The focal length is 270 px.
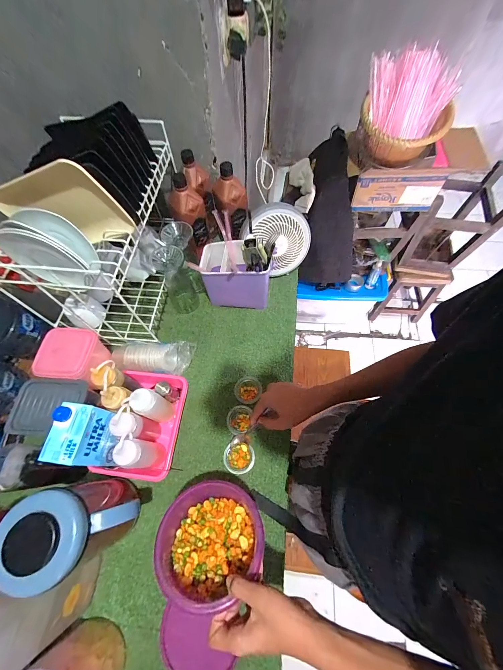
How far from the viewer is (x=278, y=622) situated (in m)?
0.302

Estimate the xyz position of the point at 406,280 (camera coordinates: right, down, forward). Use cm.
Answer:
(84.7, -29.7, 146.4)

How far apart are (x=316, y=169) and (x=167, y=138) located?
35.51 inches

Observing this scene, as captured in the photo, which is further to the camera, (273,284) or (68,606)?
(273,284)

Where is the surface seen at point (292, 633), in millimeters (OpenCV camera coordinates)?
(45, 330, 296)

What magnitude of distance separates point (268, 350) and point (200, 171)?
19.15 inches

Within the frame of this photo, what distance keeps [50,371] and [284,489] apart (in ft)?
1.783

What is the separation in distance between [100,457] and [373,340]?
1685mm

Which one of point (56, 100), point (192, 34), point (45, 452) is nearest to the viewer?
point (45, 452)

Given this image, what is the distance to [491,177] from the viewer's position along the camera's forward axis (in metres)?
1.172

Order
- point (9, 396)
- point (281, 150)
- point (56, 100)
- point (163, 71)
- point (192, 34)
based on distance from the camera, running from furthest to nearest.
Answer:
point (281, 150)
point (9, 396)
point (56, 100)
point (163, 71)
point (192, 34)

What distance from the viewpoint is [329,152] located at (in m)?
1.152

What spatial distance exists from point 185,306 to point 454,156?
1260mm

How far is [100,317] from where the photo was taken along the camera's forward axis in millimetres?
673

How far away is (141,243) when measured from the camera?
2.346ft

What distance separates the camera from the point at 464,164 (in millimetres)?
1152

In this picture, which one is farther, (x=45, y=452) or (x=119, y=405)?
(x=119, y=405)

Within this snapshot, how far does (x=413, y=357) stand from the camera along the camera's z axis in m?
0.427

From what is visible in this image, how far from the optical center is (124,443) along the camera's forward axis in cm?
46.8

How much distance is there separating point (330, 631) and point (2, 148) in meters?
1.226

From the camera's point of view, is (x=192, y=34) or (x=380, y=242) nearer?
(x=192, y=34)

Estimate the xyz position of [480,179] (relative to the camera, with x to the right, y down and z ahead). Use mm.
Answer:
(1059, -722, 1242)

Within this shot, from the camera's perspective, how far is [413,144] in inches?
31.96
